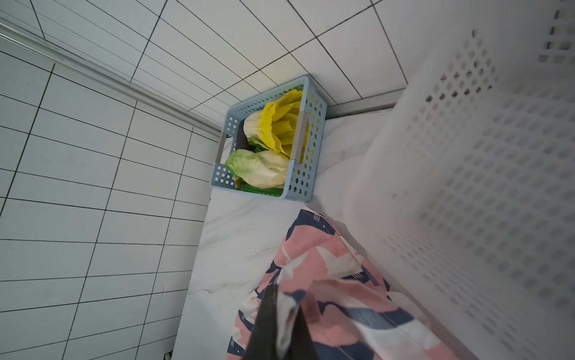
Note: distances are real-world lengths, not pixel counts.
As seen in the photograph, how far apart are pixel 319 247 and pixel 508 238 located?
0.675 feet

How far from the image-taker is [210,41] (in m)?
0.336

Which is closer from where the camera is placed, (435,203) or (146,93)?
(435,203)

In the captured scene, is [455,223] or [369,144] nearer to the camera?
[455,223]

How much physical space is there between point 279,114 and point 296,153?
8.9cm

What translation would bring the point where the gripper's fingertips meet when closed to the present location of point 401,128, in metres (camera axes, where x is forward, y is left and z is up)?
(0.108, -0.120, 0.099)

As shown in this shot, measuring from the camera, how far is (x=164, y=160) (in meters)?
0.634

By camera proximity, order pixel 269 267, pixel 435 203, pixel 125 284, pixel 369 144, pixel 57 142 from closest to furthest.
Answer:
pixel 435 203 < pixel 369 144 < pixel 269 267 < pixel 57 142 < pixel 125 284

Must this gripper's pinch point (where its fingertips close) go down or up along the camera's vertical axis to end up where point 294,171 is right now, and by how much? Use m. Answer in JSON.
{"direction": "up", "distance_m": 0.064}

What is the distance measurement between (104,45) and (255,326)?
0.586 metres

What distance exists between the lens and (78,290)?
1.678 ft

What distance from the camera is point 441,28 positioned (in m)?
0.225

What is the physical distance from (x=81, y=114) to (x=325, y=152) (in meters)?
0.613

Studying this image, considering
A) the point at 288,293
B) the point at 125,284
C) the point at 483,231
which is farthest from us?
the point at 125,284

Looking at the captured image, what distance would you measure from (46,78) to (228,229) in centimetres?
54.1

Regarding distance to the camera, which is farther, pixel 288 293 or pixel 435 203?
pixel 435 203

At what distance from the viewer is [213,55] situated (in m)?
0.367

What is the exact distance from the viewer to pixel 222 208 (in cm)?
62.4

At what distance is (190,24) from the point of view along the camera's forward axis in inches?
12.26

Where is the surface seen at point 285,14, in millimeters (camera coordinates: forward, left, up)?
(259, -4, 198)

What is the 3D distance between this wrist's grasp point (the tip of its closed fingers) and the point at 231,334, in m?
0.469

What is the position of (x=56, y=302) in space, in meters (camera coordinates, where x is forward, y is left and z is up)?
(0.487, 0.547, -0.276)

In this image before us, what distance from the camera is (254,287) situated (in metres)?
0.440

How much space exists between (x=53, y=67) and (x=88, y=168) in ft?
0.744

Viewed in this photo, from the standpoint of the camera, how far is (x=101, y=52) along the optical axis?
17.49 inches

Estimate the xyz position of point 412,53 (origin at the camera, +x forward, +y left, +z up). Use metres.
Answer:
(0.262, -0.170, 0.154)

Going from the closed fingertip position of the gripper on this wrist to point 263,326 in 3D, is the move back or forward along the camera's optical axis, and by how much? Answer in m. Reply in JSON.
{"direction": "back", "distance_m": 0.027}
